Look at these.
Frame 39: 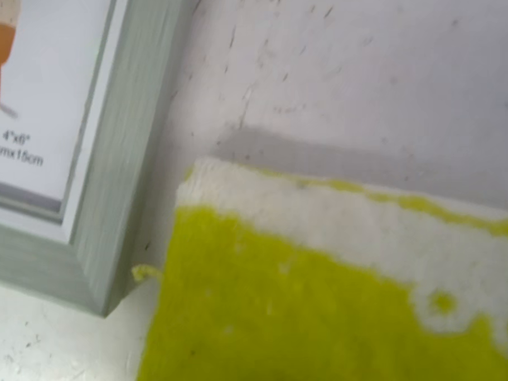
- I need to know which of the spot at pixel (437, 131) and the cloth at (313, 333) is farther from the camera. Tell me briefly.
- That's the spot at pixel (437, 131).
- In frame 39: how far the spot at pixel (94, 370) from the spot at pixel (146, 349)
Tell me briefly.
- About 44 mm.
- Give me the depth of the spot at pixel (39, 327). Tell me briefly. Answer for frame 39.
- It's roughly 125 mm from the lens.
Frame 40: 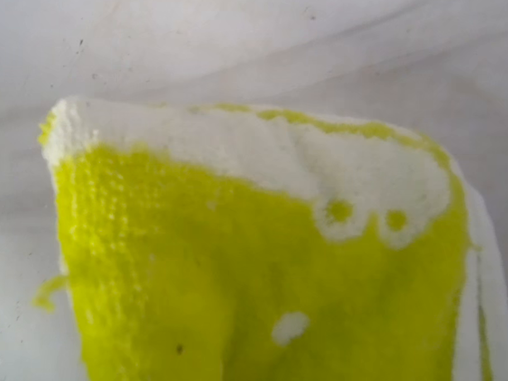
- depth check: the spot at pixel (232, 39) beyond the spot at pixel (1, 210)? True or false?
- False
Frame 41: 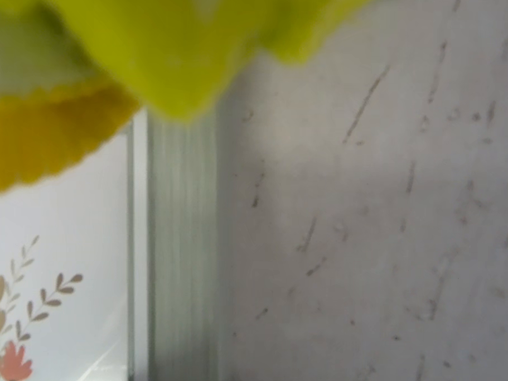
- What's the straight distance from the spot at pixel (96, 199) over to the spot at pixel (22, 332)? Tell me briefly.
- Roughly 43 mm in a straight line.
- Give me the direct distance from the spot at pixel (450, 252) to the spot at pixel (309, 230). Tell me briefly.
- That's roughly 32 mm.
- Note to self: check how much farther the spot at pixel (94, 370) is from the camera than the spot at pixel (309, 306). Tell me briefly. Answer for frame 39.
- About 24 mm.
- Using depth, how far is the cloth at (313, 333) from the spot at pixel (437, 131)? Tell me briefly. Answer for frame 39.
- About 80 mm.
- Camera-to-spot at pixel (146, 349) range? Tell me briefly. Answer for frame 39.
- Close to 100 mm.
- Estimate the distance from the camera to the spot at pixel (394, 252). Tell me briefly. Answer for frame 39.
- 110 mm, roughly.
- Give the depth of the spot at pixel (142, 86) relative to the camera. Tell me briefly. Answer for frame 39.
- The camera is 121 mm from the spot at pixel (142, 86).
